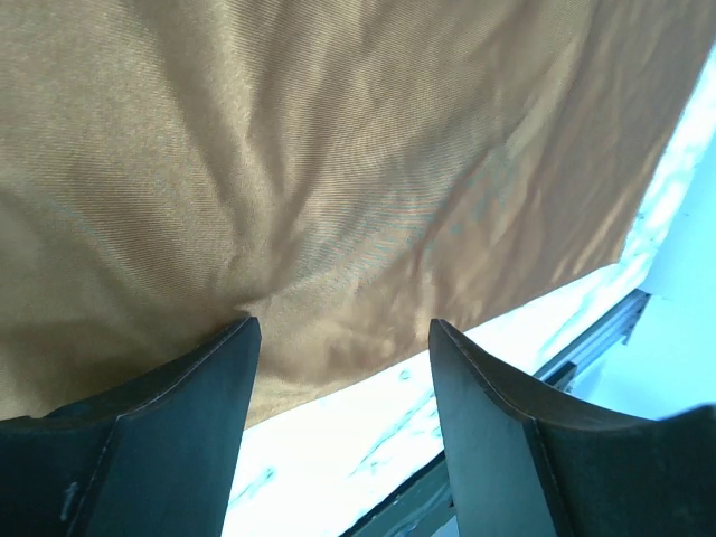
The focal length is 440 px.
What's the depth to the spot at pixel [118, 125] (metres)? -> around 0.098m
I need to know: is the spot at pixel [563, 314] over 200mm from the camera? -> yep
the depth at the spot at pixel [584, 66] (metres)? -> around 0.226m
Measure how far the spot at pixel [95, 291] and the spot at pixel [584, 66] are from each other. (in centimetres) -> around 24.5cm
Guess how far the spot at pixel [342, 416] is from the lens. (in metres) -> around 0.222m
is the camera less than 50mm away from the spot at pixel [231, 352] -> nope
